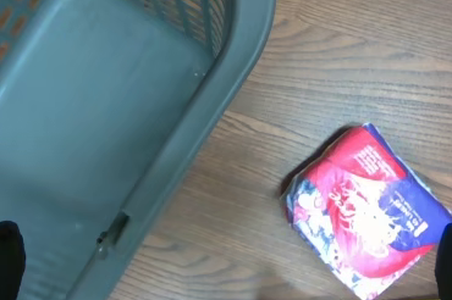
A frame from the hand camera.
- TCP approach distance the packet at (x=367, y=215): 9 inches
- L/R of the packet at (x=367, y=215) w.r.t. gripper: Right
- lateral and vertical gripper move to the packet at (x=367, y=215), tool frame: 5 inches to the right and 7 inches down
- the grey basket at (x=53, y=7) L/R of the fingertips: Left
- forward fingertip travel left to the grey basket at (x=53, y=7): 15 inches
